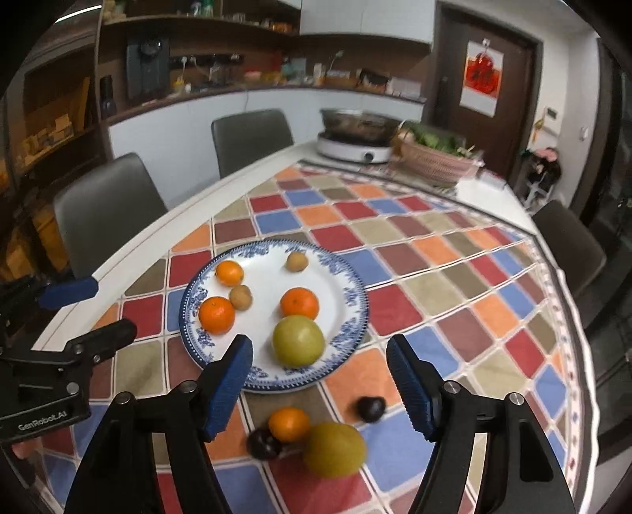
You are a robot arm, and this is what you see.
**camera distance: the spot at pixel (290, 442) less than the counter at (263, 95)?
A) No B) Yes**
B

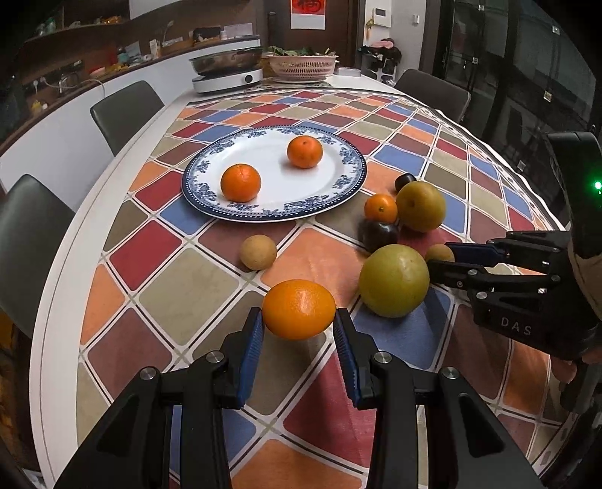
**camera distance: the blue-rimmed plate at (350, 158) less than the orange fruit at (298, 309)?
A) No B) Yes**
A

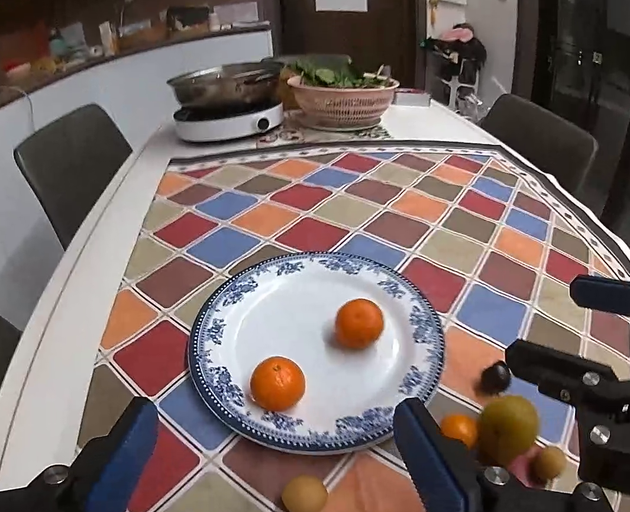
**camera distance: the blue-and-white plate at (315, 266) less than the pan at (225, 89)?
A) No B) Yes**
B

